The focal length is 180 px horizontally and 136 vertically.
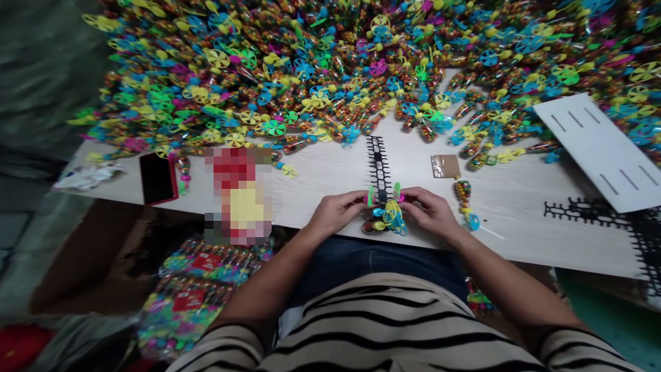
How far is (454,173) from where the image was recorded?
1.169 feet

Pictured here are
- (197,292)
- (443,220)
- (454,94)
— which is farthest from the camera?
(197,292)

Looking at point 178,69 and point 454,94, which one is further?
point 178,69

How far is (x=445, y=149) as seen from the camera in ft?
1.222

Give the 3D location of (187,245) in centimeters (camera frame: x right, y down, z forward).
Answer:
(-51.8, 28.5, 77.4)

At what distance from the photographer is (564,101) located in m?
0.306

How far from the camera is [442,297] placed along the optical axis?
25.4 cm

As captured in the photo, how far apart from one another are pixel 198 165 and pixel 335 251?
1.493 ft

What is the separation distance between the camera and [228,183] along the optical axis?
1.802ft

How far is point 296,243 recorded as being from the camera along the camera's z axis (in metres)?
0.295

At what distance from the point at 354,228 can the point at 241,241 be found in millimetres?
239

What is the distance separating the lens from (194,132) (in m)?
0.491

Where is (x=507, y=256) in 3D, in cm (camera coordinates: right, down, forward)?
(34.1, 17.8, 32.2)

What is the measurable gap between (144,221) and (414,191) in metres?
1.350

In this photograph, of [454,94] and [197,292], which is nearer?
[454,94]

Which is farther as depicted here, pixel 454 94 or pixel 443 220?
pixel 454 94

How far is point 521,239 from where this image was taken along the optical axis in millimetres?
320

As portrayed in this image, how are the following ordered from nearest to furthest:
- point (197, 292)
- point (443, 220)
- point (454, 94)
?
point (443, 220), point (454, 94), point (197, 292)

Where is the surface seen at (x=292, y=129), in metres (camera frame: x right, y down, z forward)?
(-0.086, -0.177, 0.441)

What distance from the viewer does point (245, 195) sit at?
562mm

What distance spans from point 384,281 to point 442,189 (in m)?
0.245

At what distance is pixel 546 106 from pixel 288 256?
2.027ft

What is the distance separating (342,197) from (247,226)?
0.247 metres
